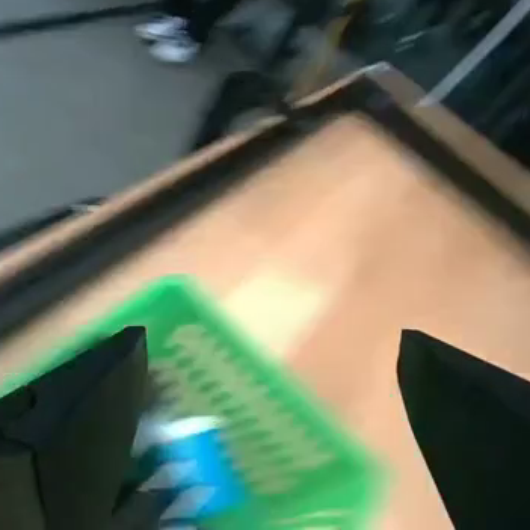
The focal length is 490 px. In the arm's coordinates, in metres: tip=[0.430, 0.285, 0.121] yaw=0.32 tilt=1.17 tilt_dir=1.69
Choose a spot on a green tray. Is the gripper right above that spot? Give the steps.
Green tray: pixel (313, 476)
Where the gripper would land: (143, 486)
Error right in the picture ≈ 0.066 m
Error up in the picture ≈ 0.011 m
Picture right, in the arm's axes = (cos(yaw), sin(yaw)) = (cos(0.32), sin(0.32)) = (0.949, 0.315)
Picture up, in the arm's axes = (-sin(yaw), cos(yaw)) = (-0.315, 0.949)
Move = error right · picture right + error up · picture up = 0.066 · (0.949, 0.315) + 0.011 · (-0.315, 0.949) = (0.059, 0.031) m
Target = tip + move = (0.430, 0.285) + (0.059, 0.031) = (0.489, 0.316) m
Distance to move = √(0.059² + 0.031²) = 0.067 m
Lined up (within 0.02 m)? 0.067 ≥ 0.02, so no
